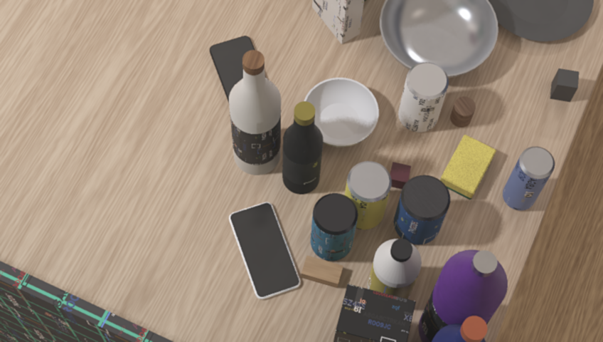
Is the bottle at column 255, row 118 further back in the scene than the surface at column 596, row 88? nope
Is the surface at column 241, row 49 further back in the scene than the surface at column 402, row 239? yep
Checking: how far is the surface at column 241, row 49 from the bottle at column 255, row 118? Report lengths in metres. Roughly 0.29 m in a straight line.
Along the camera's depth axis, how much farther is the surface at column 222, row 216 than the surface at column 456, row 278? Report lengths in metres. By about 0.31 m.
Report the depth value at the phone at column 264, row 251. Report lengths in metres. Estimated at 1.61 m.
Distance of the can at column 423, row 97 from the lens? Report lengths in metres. About 1.60 m from the camera.
